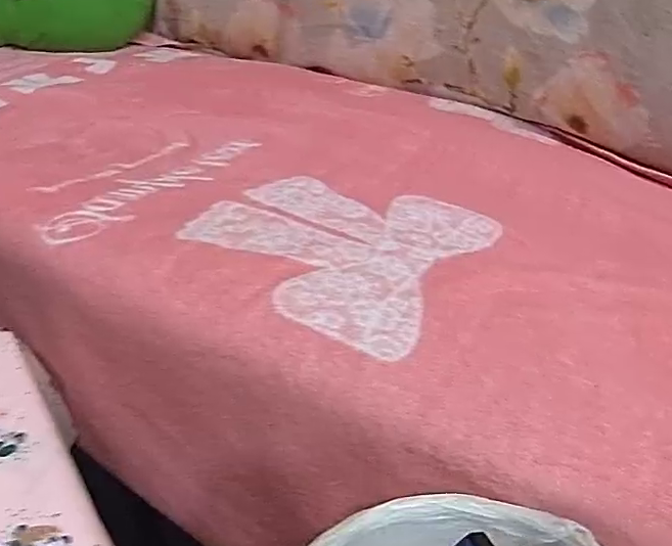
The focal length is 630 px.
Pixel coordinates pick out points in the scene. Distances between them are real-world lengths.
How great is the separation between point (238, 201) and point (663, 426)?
0.400 metres

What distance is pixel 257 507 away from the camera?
0.444 metres

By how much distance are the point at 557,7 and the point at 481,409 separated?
0.672m

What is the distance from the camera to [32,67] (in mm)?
881

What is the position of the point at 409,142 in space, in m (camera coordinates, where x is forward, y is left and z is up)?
(0.768, -0.093, 0.162)

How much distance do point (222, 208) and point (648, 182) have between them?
0.617 metres

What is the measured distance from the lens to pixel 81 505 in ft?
1.038

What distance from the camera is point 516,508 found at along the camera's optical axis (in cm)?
34.4

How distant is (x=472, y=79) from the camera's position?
3.086 ft

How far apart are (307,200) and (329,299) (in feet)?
0.547

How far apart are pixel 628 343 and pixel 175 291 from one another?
359 mm

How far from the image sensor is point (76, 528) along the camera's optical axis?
301mm

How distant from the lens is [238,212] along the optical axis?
1.798ft

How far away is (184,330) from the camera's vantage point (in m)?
0.423

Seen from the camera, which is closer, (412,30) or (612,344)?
(612,344)

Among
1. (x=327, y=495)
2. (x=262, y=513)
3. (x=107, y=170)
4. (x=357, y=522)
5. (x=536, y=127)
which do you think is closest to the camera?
(x=357, y=522)

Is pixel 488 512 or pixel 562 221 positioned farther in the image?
pixel 562 221

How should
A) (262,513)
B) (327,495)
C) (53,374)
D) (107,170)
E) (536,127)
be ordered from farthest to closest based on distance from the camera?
(536,127)
(107,170)
(53,374)
(262,513)
(327,495)

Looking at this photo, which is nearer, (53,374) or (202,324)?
(202,324)

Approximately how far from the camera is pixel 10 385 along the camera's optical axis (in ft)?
1.266

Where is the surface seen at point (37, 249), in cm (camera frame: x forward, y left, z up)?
(47.9, 24.3, 2.5)

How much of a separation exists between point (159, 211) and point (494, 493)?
0.354m

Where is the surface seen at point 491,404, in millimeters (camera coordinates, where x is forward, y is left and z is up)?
(389, -101, -81)
